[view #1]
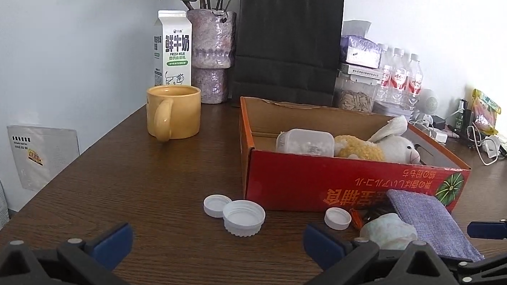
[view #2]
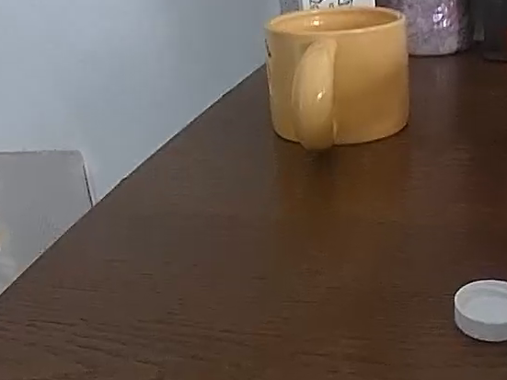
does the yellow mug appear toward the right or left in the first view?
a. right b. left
b
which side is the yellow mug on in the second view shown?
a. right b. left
a
